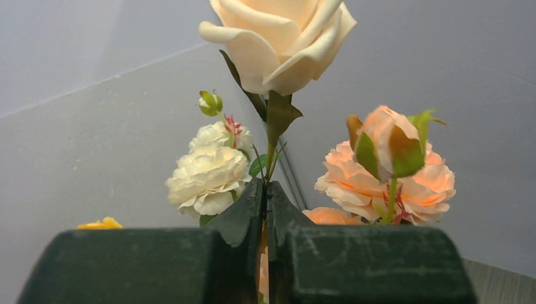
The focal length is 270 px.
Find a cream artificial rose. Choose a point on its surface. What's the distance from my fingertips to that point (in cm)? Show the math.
Where the fingertips would meet: at (263, 186), depth ≈ 14.9 cm
Cream artificial rose: at (211, 174), depth ≈ 21.8 cm
Ahead = object depth - fingertip depth = 21.8 - 14.9 = 6.9 cm
Right of the fingertips ≈ -4.3 cm
Down from the fingertips ≈ -0.1 cm
Total distance = √(ahead² + right² + down²) = √(6.9² + (-4.3)² + (-0.1)²) = 8.1 cm
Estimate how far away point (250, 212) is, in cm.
9.5
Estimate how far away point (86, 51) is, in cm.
51.3
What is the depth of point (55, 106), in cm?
48.5
